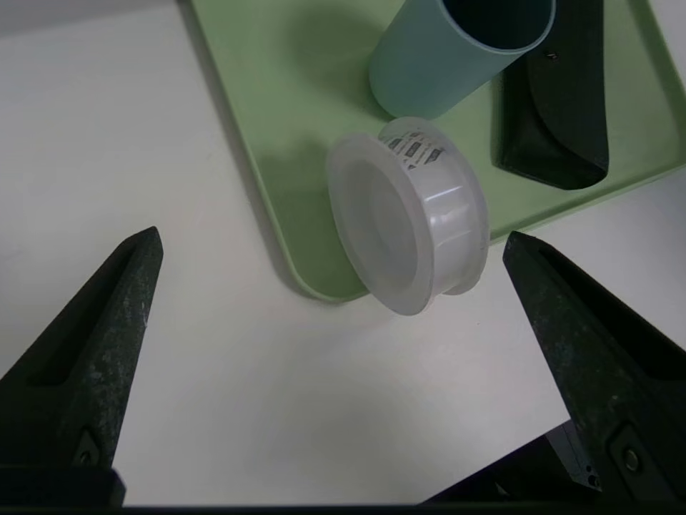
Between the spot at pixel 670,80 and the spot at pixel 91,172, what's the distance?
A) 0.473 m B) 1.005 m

A) 0.473 m

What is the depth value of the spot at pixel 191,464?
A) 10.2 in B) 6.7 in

A) 10.2 in

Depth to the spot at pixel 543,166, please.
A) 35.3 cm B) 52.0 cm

A) 35.3 cm

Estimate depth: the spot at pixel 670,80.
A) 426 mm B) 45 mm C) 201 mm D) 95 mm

A) 426 mm

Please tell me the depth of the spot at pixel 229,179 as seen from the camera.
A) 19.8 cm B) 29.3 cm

B) 29.3 cm

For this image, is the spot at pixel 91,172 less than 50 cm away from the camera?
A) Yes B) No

A) Yes

